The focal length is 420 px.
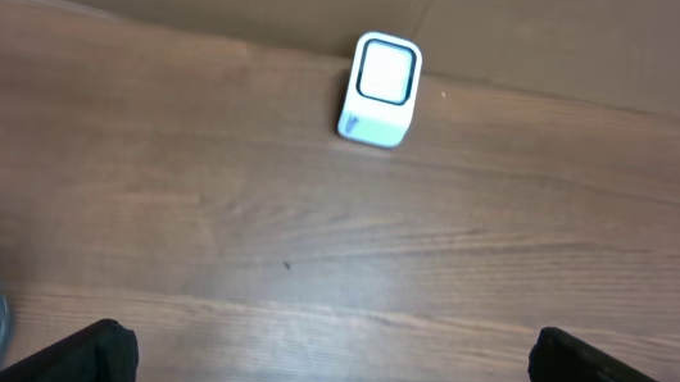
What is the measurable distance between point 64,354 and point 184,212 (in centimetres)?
43.7

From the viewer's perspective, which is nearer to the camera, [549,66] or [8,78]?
[8,78]

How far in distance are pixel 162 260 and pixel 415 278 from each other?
30.0 centimetres

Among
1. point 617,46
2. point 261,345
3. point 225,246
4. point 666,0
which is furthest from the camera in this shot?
point 617,46

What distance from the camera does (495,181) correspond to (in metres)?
0.607

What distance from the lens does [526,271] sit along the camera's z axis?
1.829 ft

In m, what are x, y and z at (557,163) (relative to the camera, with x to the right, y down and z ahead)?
(0.334, -0.042, 0.646)

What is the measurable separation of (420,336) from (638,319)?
0.317m

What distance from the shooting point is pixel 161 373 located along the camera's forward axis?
16.34 inches

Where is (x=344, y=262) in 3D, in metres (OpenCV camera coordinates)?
(0.005, 0.087, 0.507)

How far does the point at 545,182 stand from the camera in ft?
2.053

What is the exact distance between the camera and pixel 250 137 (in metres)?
0.549

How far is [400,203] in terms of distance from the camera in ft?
1.829

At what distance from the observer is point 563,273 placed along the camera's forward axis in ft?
1.865

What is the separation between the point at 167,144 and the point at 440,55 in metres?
0.413

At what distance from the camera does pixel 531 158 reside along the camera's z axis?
64.0 cm

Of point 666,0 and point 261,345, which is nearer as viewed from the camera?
point 261,345

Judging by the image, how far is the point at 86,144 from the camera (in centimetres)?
49.7

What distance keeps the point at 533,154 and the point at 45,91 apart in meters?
0.682

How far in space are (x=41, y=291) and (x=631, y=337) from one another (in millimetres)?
714

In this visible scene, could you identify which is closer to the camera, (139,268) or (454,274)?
(139,268)

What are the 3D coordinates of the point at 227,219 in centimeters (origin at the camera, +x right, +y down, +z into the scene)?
(-13.5, 3.5, 49.7)

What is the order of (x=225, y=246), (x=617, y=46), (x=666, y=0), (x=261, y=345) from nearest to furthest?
1. (x=261, y=345)
2. (x=225, y=246)
3. (x=666, y=0)
4. (x=617, y=46)
